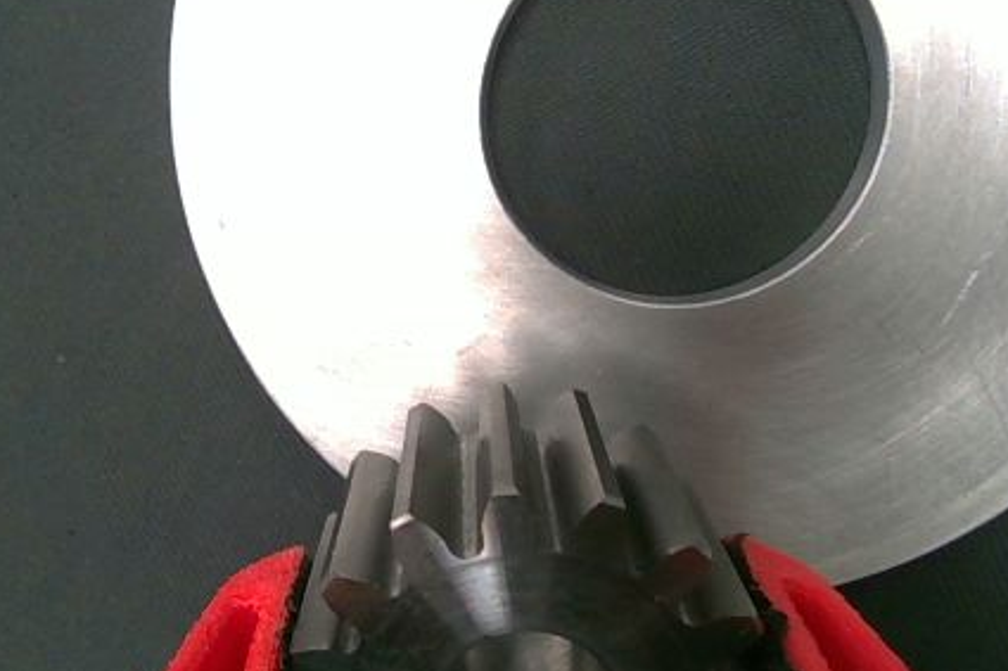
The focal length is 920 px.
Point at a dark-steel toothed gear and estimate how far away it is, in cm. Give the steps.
Pixel: (525, 624)
Edge pixels: (298, 625), (753, 639)
Apparent size = √((753 - 298)² + (639 - 625)²) = 455 px
Physical size ≈ 4.0 cm
Depth = focal length × physical size / apparent size = 920 × 4.0 / 455 = 8.1 cm
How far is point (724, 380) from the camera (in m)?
0.122
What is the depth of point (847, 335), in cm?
11.8
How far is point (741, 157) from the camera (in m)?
0.121
